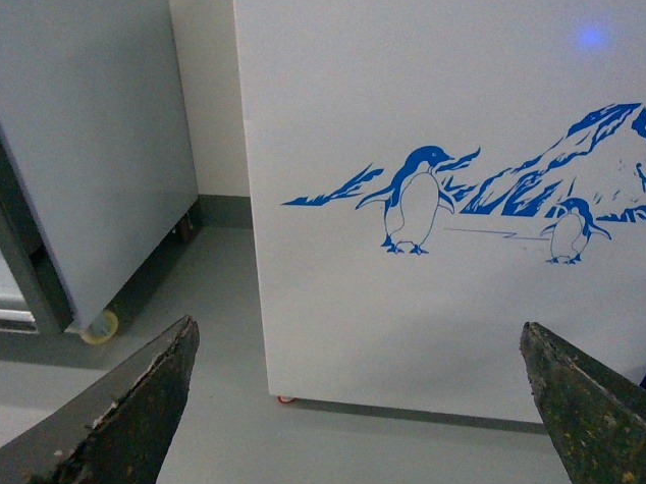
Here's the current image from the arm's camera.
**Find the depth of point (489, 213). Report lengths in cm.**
40.6

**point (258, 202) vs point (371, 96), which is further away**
point (258, 202)

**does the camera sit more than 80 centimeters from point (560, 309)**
No.

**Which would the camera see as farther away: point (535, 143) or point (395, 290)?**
point (395, 290)

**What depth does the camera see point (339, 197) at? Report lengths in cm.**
41.7

